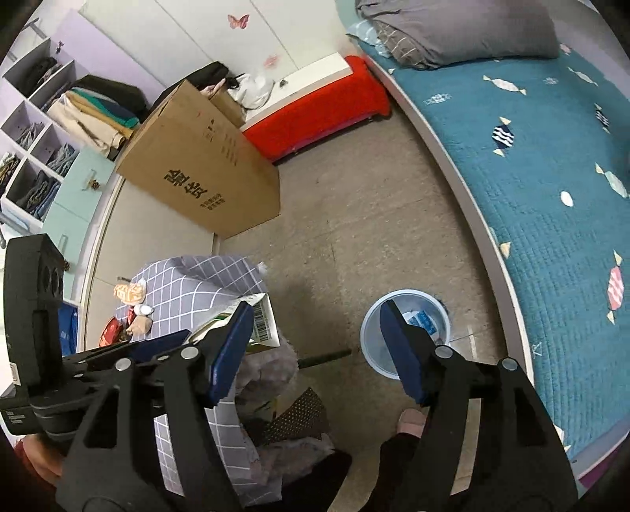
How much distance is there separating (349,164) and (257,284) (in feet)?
2.89

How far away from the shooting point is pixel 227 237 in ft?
4.76

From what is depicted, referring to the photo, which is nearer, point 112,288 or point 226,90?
point 112,288

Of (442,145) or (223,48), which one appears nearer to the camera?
(442,145)

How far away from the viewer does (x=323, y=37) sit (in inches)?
40.80

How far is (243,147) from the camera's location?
115.3 cm

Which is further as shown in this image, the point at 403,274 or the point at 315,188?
the point at 315,188

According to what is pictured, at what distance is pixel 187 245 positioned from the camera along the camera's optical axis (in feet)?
3.95

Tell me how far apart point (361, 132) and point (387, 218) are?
60.5cm

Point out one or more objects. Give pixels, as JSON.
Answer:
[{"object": "bin", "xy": [378, 340]}, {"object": "box", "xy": [262, 323]}]

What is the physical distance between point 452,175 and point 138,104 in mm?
1550

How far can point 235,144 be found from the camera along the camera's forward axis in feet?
3.56

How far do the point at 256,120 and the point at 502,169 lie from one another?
1.18 meters

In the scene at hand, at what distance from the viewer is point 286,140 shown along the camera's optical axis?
129.3 centimetres

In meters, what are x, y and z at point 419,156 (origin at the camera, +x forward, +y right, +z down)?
(1.062, 0.503, -0.424)

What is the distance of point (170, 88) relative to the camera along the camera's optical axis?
3.390 ft

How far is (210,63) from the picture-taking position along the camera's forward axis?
3.348 feet

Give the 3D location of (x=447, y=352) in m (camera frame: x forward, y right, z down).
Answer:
(0.073, 0.048, 0.040)
